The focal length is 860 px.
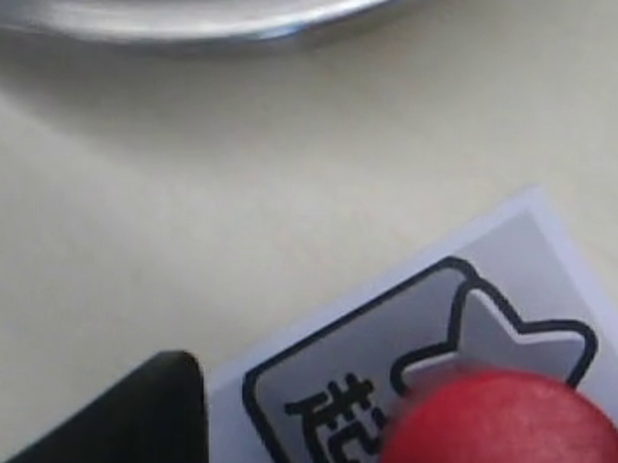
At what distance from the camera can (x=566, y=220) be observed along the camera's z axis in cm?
16.4

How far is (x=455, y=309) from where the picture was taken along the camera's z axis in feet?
0.54

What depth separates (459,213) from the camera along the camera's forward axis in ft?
0.54

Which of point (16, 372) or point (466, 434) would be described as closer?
point (466, 434)

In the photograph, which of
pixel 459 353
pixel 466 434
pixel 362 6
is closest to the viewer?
pixel 466 434

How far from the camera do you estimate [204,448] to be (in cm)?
12.3

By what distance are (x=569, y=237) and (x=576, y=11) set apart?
0.05 m

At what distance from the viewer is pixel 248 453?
164mm

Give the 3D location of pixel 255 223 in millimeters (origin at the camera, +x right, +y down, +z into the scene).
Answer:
(-10, -2, 169)

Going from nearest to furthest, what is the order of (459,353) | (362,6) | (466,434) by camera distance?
(466,434)
(362,6)
(459,353)

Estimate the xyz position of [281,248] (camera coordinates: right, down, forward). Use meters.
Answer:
(-0.005, 0.003, 0.168)

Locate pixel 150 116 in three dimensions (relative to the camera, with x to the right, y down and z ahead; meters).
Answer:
(-0.031, -0.023, 0.174)

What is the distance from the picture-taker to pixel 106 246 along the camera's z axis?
0.17m

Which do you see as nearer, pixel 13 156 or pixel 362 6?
pixel 362 6

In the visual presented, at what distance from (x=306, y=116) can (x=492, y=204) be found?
0.133 feet

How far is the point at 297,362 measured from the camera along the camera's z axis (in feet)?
0.54

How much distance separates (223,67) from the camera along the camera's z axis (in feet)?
0.57

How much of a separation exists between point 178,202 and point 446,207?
52mm

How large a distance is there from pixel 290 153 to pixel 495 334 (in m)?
0.05

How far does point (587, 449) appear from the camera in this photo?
104mm

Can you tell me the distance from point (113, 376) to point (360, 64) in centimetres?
7.6

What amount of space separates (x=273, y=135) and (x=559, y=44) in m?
0.06

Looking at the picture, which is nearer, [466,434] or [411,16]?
[466,434]
